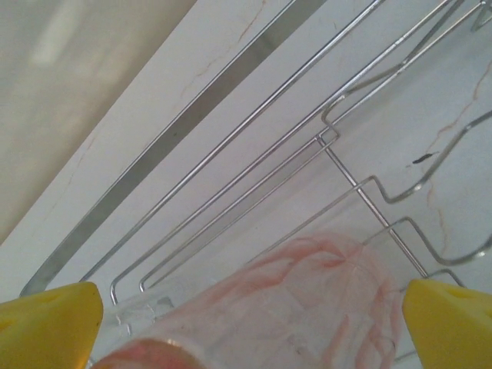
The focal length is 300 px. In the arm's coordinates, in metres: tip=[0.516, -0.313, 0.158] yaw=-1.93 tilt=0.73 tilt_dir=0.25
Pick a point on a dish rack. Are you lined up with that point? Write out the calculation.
Dish rack: at (329, 142)
Where the gripper would land if lowered vertically: (332, 257)
Gap right in the picture: about 0.001 m
Gap up in the picture: about 0.078 m
Picture right, in the arm's axes = (cos(yaw), sin(yaw)) = (cos(-1.93), sin(-1.93)) = (-0.352, -0.936)
Picture up, in the arm's axes = (-sin(yaw), cos(yaw)) = (0.936, -0.352)
Move = gap right * picture right + gap up * picture up = 0.001 * (-0.352, -0.936) + 0.078 * (0.936, -0.352) = (0.073, -0.028) m
Target = tip + move = (0.516, -0.313) + (0.073, -0.028) = (0.589, -0.341) m
Length of the move = sqrt(0.073^2 + (-0.028)^2) = 0.078 m
Lined up (within 0.02 m)? 0.078 >= 0.02, so no
